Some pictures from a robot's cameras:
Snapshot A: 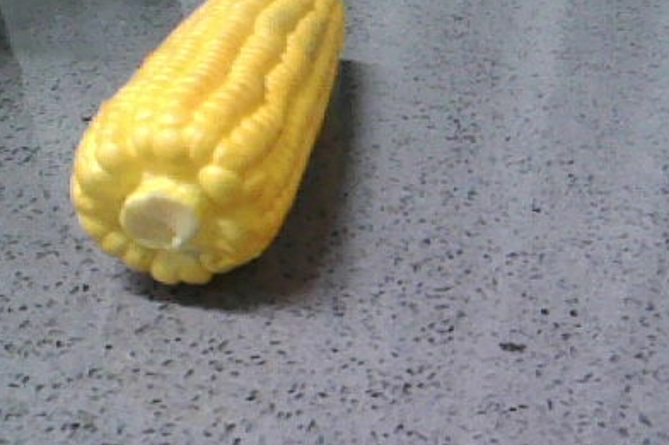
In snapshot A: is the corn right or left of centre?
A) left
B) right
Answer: A
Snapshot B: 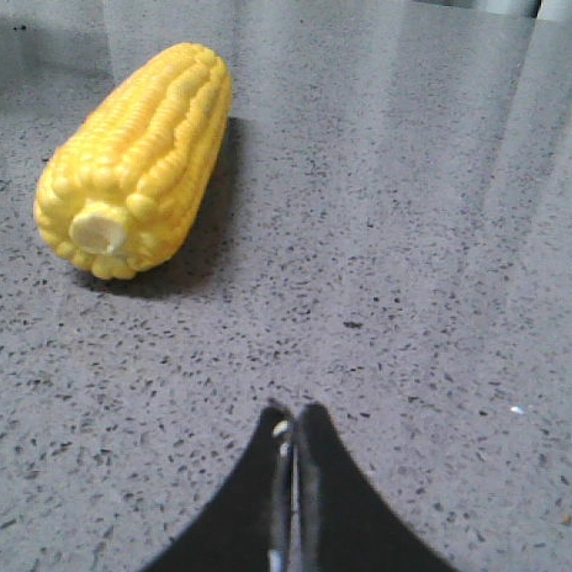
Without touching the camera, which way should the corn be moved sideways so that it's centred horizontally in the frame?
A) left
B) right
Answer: B
